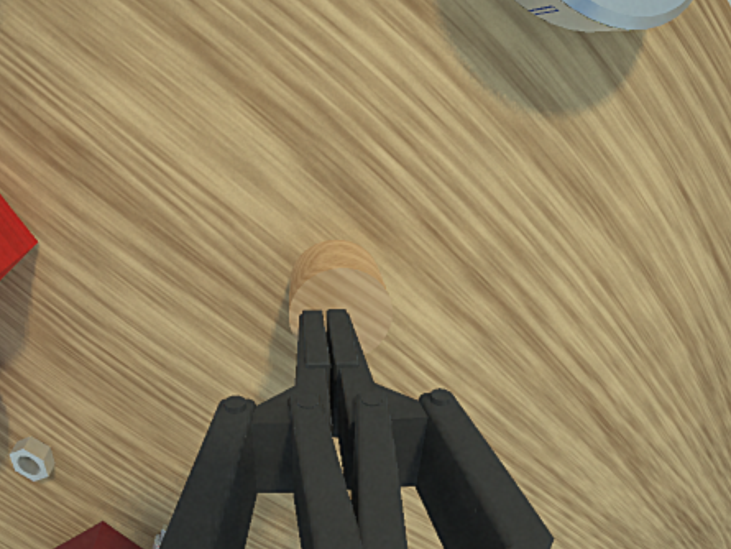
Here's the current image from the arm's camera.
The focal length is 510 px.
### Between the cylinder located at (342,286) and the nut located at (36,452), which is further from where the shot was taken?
nut

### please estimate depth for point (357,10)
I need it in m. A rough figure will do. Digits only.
0.15

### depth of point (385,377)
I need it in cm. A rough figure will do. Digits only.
21

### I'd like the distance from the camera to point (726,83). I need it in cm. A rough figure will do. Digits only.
17

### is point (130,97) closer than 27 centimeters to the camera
Yes.

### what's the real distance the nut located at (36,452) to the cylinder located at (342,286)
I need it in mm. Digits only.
169

